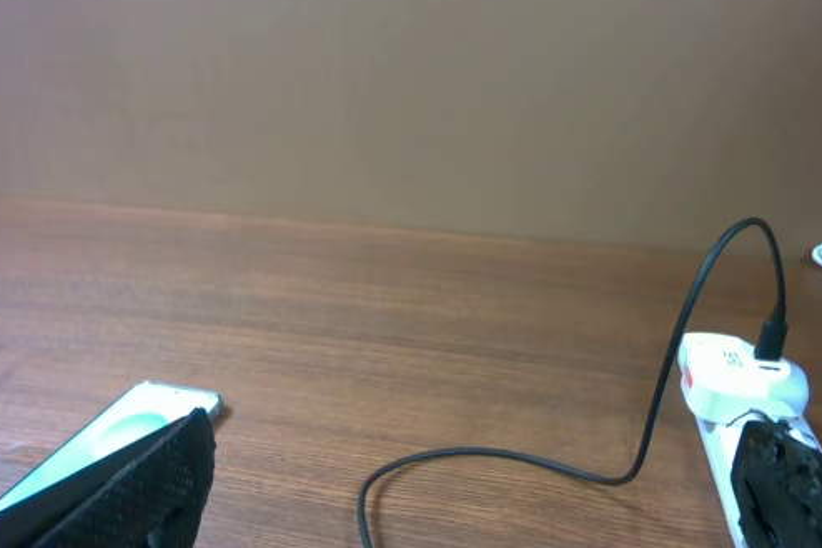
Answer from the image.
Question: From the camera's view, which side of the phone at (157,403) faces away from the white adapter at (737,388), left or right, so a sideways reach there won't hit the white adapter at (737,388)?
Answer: left

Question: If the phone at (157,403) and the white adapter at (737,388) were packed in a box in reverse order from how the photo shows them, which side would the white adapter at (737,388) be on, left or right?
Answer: left

